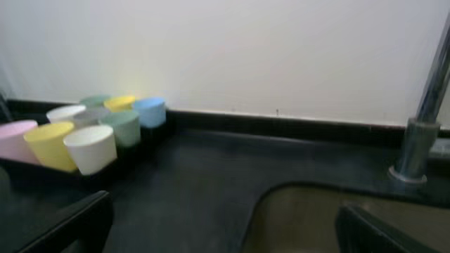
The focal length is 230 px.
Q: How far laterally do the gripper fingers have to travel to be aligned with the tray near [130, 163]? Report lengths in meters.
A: 0.202 m to the left
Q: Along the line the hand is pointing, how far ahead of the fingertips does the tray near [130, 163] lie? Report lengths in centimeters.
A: Approximately 25.5 cm
